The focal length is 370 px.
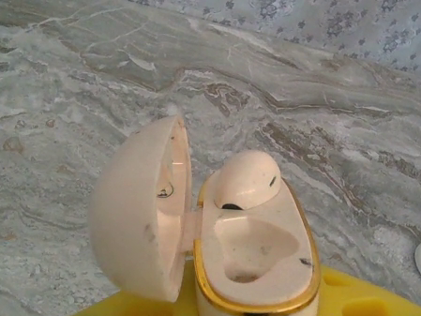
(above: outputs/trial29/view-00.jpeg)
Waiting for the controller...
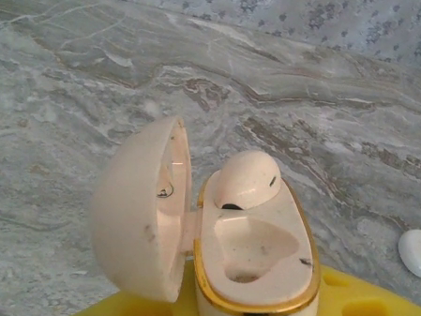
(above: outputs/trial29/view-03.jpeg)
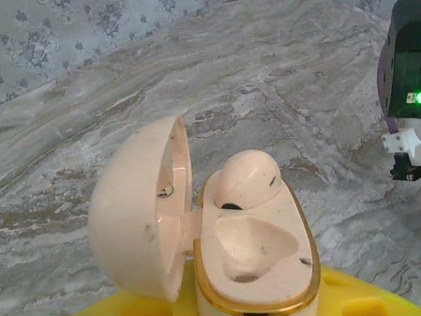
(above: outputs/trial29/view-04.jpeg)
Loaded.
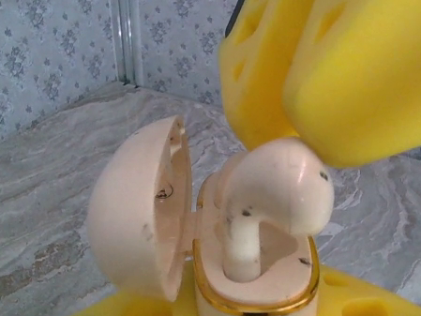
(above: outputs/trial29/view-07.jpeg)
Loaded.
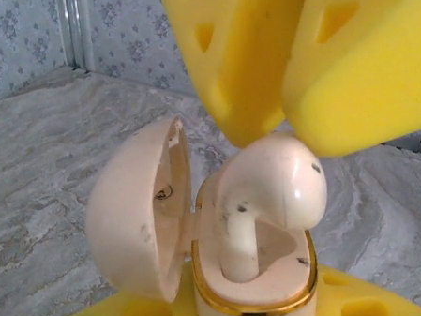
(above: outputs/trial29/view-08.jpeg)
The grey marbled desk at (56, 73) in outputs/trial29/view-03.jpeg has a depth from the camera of 34.9 cm.
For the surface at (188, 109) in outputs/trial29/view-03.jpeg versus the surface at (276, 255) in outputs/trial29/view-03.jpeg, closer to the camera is the surface at (276, 255) in outputs/trial29/view-03.jpeg.
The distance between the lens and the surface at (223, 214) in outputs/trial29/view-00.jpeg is 7.4 cm.
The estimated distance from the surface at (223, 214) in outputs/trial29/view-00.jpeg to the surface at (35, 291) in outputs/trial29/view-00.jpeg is 21.4 cm.
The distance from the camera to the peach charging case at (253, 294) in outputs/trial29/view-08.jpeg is 5.6 cm.
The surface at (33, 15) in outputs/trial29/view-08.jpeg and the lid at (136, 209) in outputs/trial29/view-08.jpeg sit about 74.3 cm from each other.
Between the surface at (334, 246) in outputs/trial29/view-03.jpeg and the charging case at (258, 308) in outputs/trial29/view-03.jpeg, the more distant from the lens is the surface at (334, 246) in outputs/trial29/view-03.jpeg.
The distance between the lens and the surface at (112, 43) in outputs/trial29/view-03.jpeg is 39.7 cm.
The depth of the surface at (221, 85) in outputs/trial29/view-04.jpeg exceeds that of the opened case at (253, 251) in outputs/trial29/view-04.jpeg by 41.8 cm.
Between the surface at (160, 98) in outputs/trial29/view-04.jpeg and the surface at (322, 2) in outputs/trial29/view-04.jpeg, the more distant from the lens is the surface at (322, 2) in outputs/trial29/view-04.jpeg.
